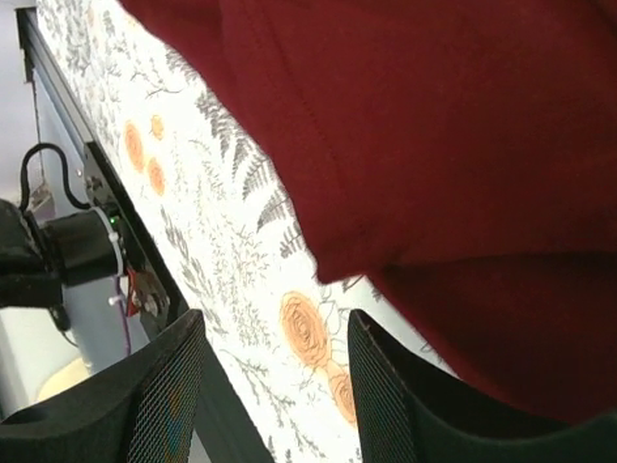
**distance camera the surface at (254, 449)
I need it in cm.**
Approximately 33.9 cm.

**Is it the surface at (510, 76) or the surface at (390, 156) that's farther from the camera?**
The surface at (390, 156).

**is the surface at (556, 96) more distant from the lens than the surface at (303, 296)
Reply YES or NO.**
NO.

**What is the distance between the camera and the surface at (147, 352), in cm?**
Approximately 10.7 cm.

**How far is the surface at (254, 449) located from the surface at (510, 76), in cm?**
Approximately 29.9 cm.

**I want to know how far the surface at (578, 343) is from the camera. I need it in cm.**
Approximately 12.6 cm.

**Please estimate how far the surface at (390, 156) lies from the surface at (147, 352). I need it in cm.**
Approximately 8.2 cm.

